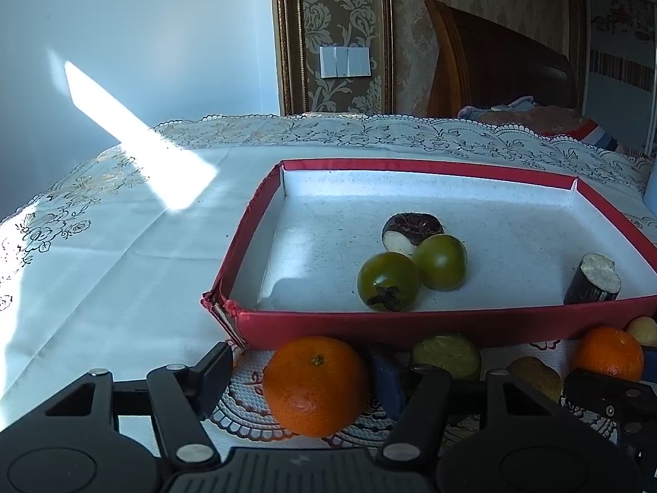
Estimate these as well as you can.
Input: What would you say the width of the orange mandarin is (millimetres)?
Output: 42
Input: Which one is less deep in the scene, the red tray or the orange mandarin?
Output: orange mandarin
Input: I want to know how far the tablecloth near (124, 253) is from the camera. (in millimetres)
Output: 256
